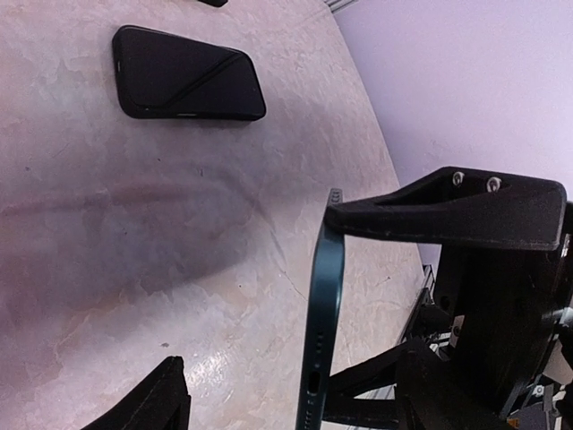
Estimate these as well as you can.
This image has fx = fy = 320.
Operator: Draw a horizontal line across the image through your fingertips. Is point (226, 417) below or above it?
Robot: below
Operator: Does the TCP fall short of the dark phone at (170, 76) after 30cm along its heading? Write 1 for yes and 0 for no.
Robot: 0
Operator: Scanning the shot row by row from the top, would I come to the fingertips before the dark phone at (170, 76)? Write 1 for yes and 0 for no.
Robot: 0
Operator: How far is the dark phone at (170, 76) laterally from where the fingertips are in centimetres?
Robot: left 8.7cm
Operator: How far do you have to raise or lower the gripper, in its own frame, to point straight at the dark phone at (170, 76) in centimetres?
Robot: up 8.8cm
